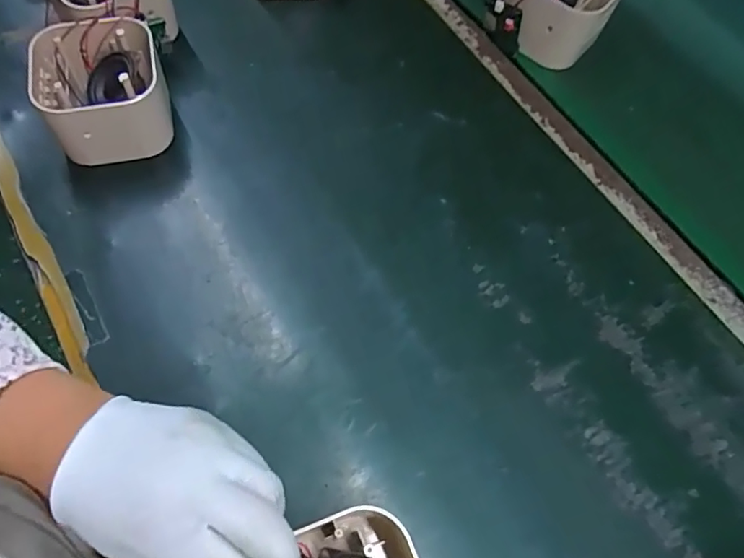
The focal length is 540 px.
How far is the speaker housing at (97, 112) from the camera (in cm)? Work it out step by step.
Opposite edges: (100, 19), (100, 166)
Real size ≈ 11.3 cm
Size in the image = 166 - 19 = 147 px
Distance from the camera = focal length × real size / size in the image = 540 × 11.3 / 147 = 41.5 cm
